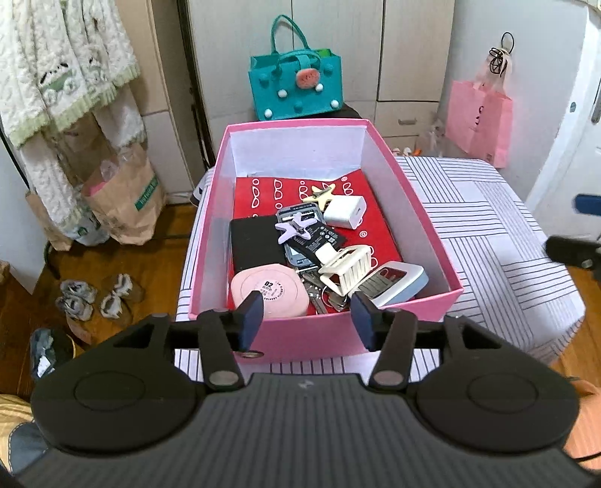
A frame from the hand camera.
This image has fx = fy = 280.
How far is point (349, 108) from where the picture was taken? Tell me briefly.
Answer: Roughly 97.6cm.
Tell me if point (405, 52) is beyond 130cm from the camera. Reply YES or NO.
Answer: NO
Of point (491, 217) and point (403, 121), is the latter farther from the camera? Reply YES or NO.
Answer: YES
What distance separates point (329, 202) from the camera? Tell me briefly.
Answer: Around 39.7cm.
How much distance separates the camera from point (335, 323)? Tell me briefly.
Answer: Around 19.0cm.
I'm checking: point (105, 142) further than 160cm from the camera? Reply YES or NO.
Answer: NO
